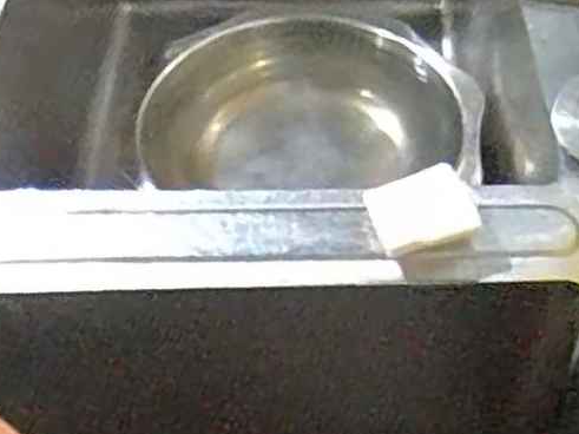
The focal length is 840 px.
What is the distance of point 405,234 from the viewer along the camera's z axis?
516mm

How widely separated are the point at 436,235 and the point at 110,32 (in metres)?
0.721

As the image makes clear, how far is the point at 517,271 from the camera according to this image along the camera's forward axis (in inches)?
20.04

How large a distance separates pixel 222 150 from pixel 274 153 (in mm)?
59

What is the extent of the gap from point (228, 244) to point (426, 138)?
15.27 inches

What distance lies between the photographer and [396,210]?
526 millimetres

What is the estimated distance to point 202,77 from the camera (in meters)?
0.916

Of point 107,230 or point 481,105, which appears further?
point 481,105

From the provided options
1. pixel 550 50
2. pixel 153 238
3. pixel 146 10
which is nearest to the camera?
pixel 153 238

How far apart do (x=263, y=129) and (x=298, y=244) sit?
0.407 metres

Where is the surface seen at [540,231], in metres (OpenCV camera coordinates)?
(0.159, 0.010, 0.525)

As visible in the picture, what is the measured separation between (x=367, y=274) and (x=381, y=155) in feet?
1.231

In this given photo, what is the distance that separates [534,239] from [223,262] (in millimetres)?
194

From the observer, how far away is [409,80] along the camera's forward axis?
881mm

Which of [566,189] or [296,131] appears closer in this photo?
[566,189]

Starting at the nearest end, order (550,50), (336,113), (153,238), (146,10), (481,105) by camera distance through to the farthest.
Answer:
(153,238), (550,50), (481,105), (336,113), (146,10)

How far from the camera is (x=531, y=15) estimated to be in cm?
70.2

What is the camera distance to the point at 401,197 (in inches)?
20.94

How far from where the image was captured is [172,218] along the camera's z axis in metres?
0.530

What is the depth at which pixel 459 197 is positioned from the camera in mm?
515

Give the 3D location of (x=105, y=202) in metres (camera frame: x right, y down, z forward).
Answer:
(-0.114, -0.010, 0.544)

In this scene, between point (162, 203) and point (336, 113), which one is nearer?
point (162, 203)

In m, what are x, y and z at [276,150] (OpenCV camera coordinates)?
(-0.014, -0.072, 0.910)
